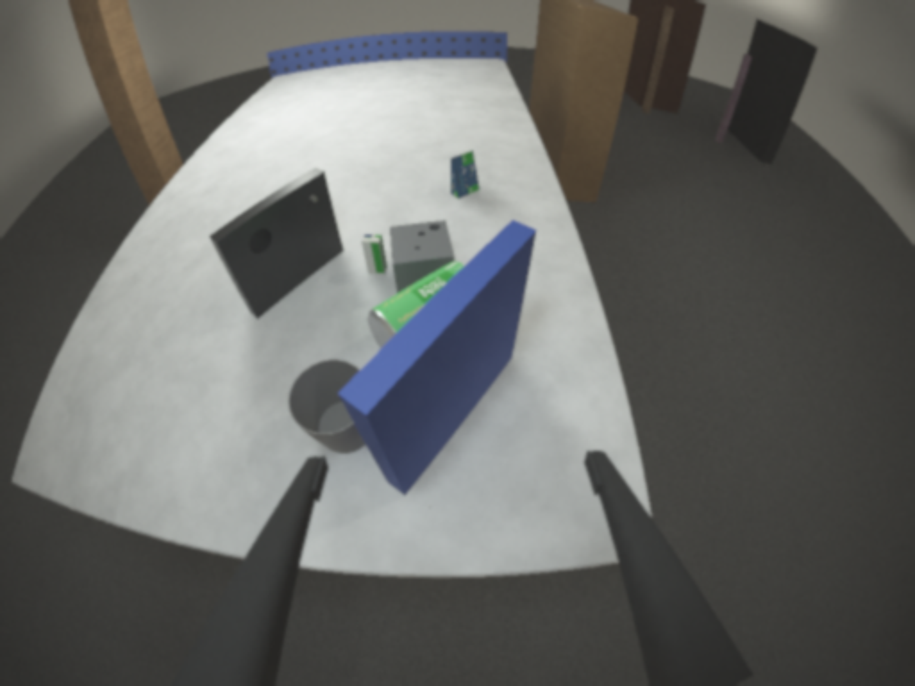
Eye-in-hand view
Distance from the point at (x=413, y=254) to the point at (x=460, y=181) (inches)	8.4 inches
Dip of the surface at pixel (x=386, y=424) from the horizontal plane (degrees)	90 degrees
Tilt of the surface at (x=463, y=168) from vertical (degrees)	16 degrees
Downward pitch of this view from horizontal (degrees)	54 degrees
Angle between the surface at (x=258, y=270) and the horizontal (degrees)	90 degrees
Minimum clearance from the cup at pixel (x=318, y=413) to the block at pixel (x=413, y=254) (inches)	5.3 inches
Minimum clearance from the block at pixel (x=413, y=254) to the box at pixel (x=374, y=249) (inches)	0.4 inches
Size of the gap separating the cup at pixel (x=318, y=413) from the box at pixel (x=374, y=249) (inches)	6.7 inches
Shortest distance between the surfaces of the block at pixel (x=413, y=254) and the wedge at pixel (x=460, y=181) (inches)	5.1 inches
